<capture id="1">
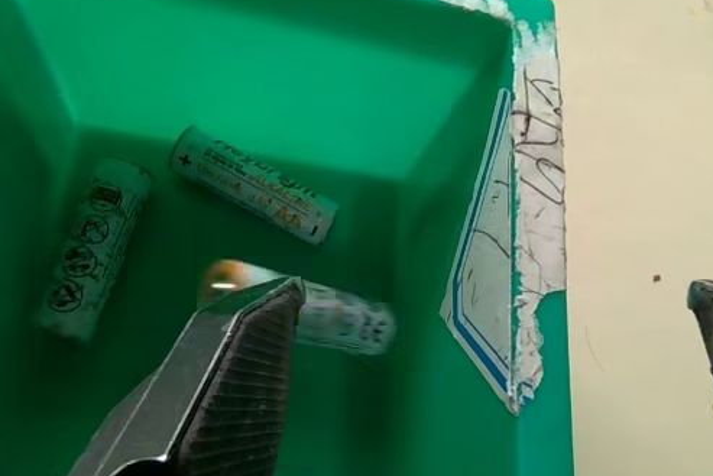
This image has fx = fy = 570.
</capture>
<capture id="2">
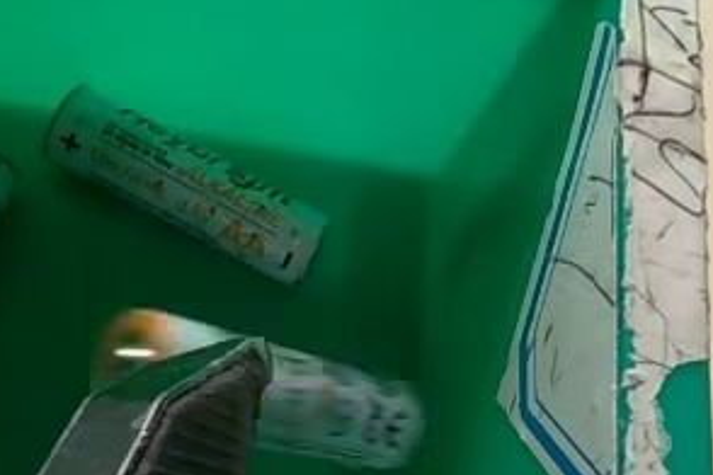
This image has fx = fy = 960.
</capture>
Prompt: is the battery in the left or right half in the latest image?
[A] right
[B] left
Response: B

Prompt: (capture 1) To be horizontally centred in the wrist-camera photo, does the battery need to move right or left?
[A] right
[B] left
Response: A

